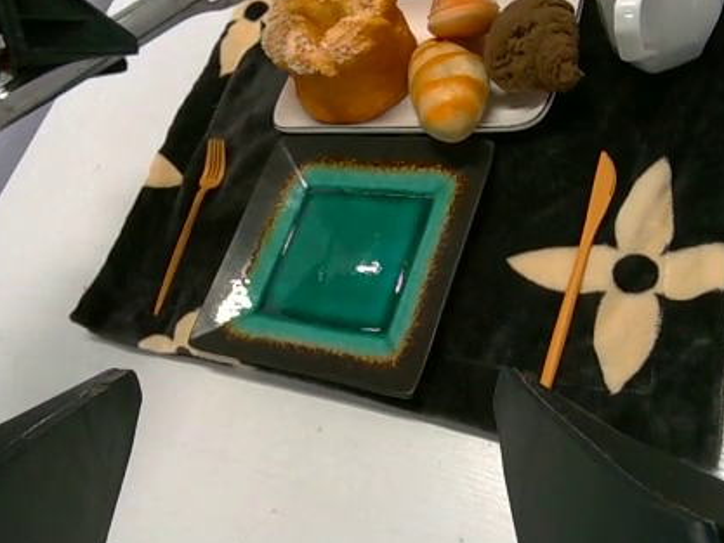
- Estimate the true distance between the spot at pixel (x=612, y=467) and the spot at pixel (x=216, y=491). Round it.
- 45 cm
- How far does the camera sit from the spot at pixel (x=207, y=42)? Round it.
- 81 cm
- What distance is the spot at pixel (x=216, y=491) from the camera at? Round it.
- 50 cm
